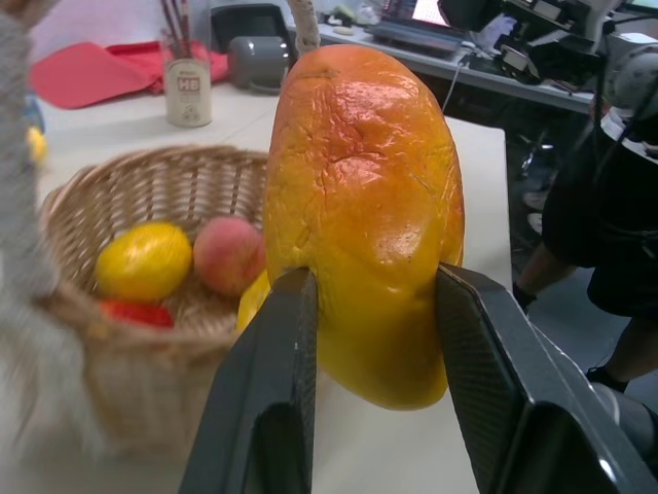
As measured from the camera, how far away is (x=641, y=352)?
97.3cm

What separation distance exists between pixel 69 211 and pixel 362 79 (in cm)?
20.4

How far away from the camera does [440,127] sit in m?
0.11

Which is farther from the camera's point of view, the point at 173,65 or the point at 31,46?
the point at 173,65

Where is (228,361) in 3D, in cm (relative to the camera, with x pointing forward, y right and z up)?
(6.7, -1.6, -1.9)

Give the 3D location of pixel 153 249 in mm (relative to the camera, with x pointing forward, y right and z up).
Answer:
(279, -120, 0)

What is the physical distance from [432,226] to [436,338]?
0.086ft

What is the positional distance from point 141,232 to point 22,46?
178mm

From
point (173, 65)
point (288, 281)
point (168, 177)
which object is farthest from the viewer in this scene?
point (173, 65)

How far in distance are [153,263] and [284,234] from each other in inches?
8.04

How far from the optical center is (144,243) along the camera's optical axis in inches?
10.98

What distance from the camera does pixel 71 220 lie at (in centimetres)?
23.8

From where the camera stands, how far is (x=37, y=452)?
0.21 metres

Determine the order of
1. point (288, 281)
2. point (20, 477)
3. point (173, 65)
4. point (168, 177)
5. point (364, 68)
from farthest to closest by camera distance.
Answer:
point (173, 65) > point (168, 177) > point (20, 477) > point (364, 68) > point (288, 281)

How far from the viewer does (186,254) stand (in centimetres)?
29.9

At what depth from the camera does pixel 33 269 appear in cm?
15.2

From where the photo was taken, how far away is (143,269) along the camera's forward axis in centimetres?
27.1

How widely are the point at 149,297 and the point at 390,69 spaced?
23.0cm

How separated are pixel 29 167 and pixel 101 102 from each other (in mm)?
547

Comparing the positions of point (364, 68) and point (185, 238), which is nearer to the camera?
point (364, 68)

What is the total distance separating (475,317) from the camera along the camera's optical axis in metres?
0.07

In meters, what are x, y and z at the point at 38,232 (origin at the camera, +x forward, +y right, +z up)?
(0.144, -0.104, 0.006)

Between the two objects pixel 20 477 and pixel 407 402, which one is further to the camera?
pixel 20 477
